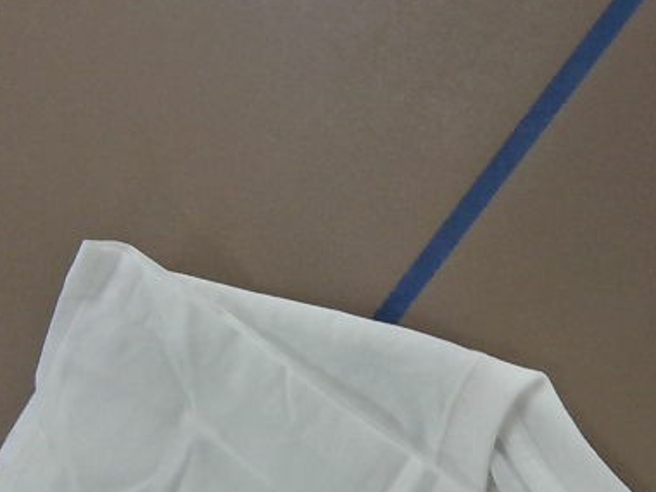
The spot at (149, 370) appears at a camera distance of 353 mm.
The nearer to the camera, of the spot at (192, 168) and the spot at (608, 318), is the spot at (608, 318).
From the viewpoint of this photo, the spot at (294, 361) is 328 mm away.
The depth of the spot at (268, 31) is 368 mm.
